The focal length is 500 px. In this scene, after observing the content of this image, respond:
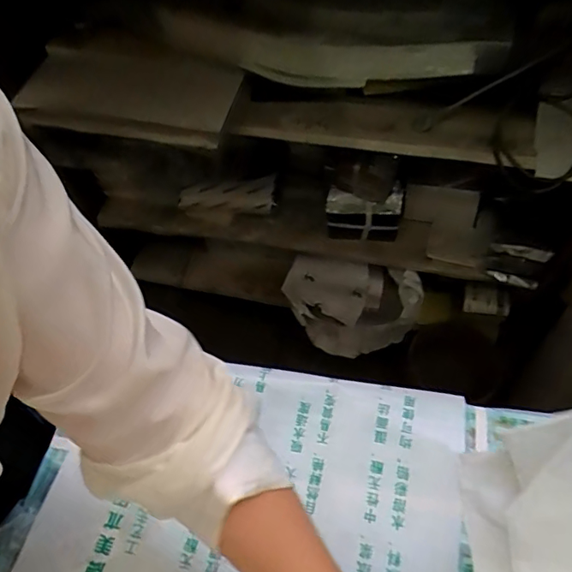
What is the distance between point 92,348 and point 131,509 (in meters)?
0.289

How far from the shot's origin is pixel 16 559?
47.1 cm

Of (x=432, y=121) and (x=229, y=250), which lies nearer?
(x=432, y=121)

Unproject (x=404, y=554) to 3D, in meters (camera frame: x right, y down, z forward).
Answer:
(0.109, 0.248, 0.458)

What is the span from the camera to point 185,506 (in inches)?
12.51

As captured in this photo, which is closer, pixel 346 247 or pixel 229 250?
pixel 346 247

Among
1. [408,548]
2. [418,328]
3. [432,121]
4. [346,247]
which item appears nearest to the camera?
[408,548]

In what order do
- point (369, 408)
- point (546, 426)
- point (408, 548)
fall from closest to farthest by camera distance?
point (546, 426) < point (408, 548) < point (369, 408)

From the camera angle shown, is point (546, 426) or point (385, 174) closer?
point (546, 426)

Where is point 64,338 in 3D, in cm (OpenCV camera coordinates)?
(-12.0, 2.9, 26.8)

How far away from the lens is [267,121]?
818 millimetres

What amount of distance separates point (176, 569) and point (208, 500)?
8.04 inches

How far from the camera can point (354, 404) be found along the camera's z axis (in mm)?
534

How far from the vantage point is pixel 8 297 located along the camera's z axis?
9.65 inches

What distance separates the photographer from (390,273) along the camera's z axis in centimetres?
105.9

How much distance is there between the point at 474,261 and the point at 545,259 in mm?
120

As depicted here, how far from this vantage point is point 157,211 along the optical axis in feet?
3.673

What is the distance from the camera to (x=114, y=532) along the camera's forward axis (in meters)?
0.480

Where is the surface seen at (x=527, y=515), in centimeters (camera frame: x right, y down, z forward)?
(12.8, 12.3, 26.4)

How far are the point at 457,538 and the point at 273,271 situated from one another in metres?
0.852

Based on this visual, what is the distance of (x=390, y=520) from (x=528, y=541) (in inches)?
9.08

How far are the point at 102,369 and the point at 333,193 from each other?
75.1 cm

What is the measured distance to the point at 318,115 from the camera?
826 millimetres
